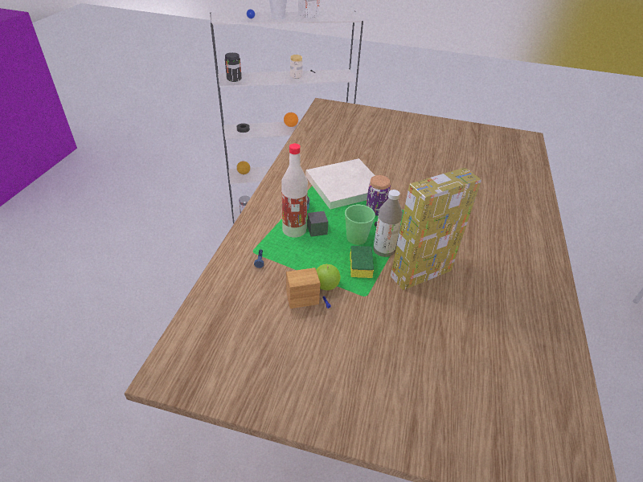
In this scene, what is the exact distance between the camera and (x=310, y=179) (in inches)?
64.29

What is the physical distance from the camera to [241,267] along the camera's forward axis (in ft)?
4.31

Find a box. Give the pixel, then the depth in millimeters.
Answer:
(433,226), 1149 millimeters

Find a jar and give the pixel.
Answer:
(378, 192)

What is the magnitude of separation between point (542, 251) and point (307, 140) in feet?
3.22

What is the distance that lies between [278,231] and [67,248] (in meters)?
1.74

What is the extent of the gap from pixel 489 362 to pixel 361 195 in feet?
2.27

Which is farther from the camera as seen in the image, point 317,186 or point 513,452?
point 317,186

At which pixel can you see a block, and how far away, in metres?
[317, 223], 1.397 metres

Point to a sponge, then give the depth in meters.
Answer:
(362, 262), 1.298 meters

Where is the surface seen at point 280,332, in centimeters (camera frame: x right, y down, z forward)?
(-10.3, 23.1, 115.1)

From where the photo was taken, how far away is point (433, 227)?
115.4cm

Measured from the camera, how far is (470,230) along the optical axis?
1.48 m

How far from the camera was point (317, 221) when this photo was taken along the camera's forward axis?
1400mm

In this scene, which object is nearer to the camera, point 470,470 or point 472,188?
point 470,470

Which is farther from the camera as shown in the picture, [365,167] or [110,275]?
[110,275]

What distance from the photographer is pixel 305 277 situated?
117.9 centimetres

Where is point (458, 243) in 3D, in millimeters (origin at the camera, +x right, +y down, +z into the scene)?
(380, 6, 1261)

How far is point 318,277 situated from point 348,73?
60.85 inches

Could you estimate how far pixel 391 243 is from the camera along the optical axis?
1341 mm

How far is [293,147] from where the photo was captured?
1244mm
